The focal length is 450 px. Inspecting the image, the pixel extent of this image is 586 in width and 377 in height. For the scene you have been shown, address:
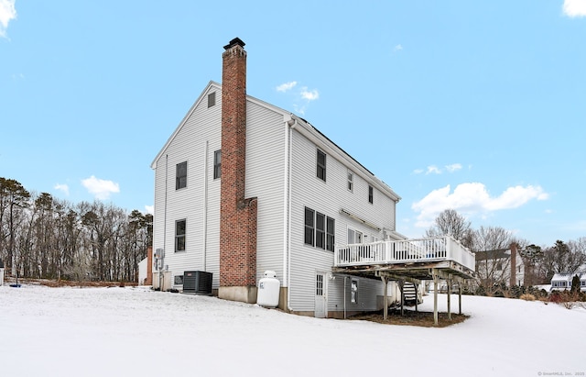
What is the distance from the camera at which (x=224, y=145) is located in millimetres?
18766

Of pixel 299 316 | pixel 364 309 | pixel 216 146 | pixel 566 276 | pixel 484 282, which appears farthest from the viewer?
pixel 566 276

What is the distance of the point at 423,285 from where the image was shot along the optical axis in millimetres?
37688

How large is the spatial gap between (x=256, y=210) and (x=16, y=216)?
39419 millimetres

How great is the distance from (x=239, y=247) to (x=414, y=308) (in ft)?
47.9

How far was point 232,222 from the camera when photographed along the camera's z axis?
58.5 ft

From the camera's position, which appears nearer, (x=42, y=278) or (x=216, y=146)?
(x=216, y=146)

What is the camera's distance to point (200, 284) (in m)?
17.9

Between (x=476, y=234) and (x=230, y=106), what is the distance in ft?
160

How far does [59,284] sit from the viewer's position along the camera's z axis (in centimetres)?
2848

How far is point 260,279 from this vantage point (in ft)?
54.9

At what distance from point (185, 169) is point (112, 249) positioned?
3782cm

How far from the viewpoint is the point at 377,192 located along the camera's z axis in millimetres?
26312

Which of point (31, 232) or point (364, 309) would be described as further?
point (31, 232)

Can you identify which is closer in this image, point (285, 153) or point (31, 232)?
point (285, 153)

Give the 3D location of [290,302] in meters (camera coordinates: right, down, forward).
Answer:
(-0.08, 4.20, 16.75)

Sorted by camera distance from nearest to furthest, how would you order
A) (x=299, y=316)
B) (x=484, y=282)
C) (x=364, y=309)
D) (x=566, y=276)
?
(x=299, y=316)
(x=364, y=309)
(x=484, y=282)
(x=566, y=276)

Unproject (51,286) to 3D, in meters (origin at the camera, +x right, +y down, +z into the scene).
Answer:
(-13.79, 5.60, 25.88)

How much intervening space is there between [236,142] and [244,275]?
5.31 meters

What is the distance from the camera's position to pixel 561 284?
64500 millimetres

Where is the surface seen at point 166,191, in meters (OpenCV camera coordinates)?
(-6.09, 0.13, 21.73)

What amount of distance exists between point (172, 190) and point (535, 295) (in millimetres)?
33143

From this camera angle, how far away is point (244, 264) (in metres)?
17.2
